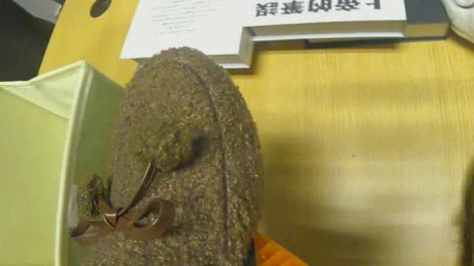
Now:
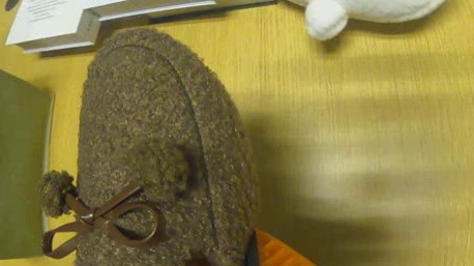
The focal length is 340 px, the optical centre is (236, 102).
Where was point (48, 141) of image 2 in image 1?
hidden
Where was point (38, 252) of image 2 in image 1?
out of view
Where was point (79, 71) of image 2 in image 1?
hidden
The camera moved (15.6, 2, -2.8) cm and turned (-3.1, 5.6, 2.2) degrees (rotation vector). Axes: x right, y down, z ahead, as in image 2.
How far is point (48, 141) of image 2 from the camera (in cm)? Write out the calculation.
Same point in image 1: hidden, so can't triangulate
Depth ≈ 42.0 cm
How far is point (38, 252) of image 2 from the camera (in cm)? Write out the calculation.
Same point in image 1: out of view, so can't triangulate
Depth ≈ 35.9 cm
